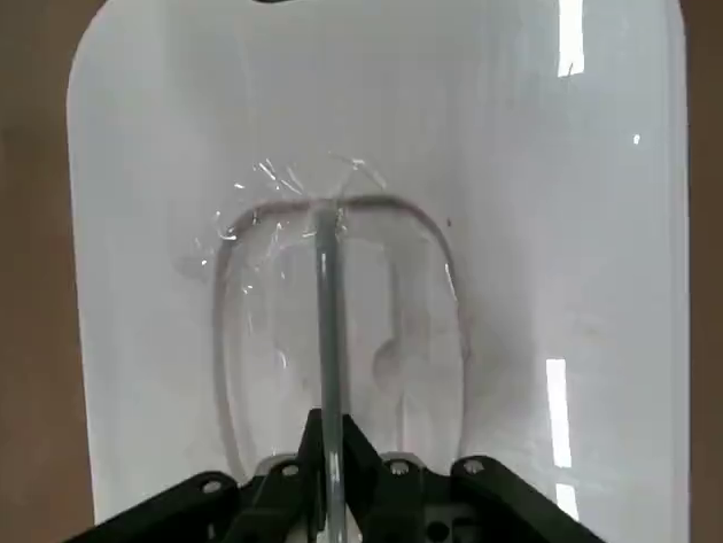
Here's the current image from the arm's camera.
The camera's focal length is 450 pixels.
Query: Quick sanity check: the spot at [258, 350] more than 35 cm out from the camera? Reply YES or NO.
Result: NO
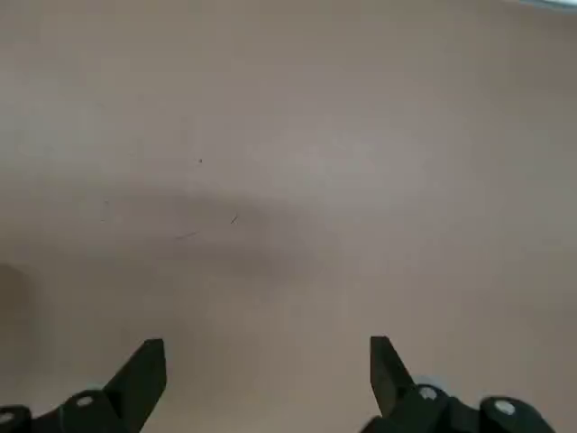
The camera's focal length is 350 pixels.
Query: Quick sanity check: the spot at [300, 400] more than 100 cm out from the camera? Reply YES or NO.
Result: NO
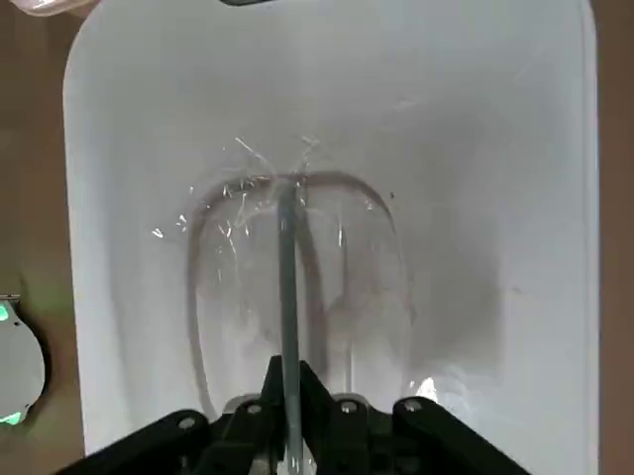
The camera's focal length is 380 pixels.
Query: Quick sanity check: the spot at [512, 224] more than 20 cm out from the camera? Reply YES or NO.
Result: NO
